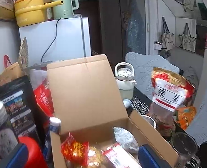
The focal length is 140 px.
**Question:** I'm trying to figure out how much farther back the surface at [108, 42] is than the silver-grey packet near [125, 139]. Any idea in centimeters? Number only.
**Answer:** 332.7

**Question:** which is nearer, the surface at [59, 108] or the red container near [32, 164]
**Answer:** red container near [32, 164]

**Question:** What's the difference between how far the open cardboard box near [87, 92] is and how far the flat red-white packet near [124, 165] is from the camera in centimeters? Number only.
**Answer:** 13.6

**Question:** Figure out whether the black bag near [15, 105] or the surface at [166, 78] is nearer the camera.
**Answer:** black bag near [15, 105]

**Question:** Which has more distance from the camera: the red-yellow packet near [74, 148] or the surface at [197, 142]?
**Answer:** surface at [197, 142]

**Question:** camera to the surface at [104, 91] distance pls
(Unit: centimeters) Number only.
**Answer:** 46.6

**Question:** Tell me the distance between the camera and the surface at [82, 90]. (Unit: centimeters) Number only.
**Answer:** 44.8

